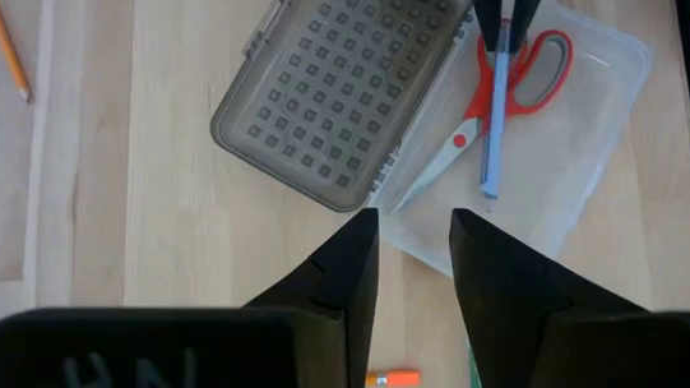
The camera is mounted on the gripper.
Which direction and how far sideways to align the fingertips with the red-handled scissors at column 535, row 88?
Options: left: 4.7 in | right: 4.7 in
right: 4.7 in
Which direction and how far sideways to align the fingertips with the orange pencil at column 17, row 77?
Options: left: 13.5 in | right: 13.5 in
left: 13.5 in
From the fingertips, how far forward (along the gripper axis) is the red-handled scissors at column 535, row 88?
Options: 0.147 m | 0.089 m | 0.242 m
0.242 m
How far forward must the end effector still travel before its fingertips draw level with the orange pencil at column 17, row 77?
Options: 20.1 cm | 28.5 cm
28.5 cm
